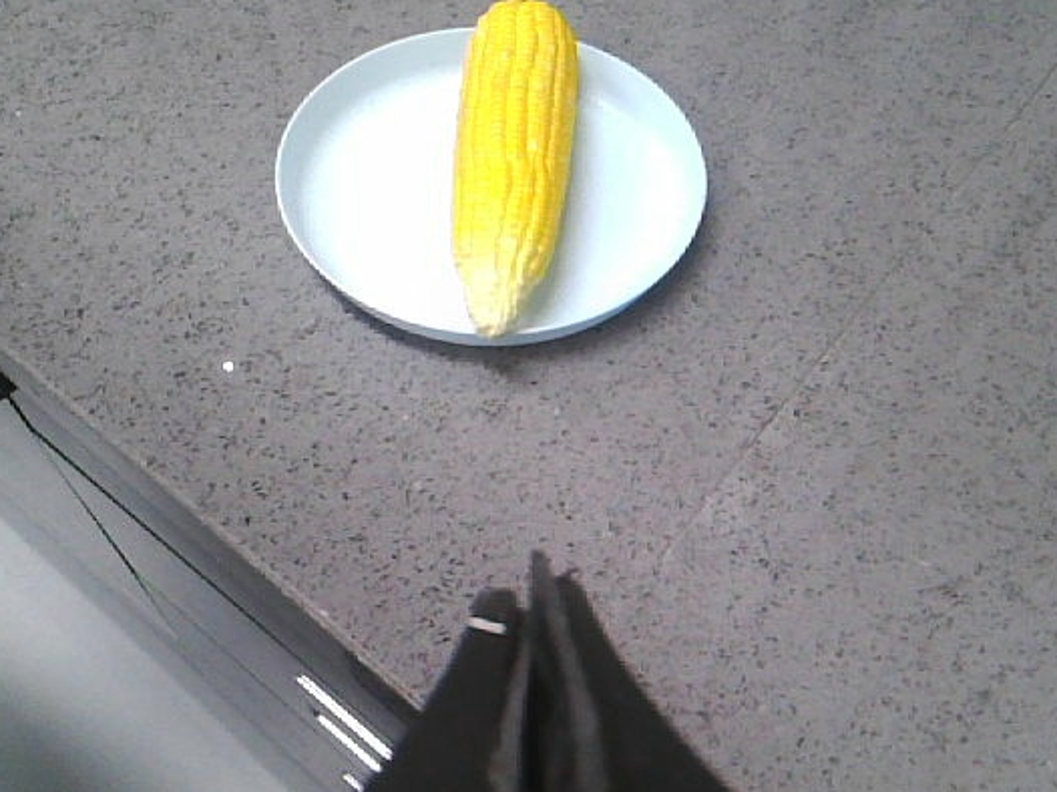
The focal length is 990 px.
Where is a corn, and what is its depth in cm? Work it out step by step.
Location: (519, 81)
Edges: (456, 162), (568, 174)
Span in the image = √((568 - 456)² + (174 - 162)²) = 113 px
Physical span ≈ 4.6 cm
Depth = focal length × physical span / span in the image = 990 × 4.6 / 113 = 40.3 cm
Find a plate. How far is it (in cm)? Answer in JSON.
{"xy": [368, 143], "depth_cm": 45.3}
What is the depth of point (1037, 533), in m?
0.359
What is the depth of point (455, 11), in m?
0.514
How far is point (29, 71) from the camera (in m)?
0.474
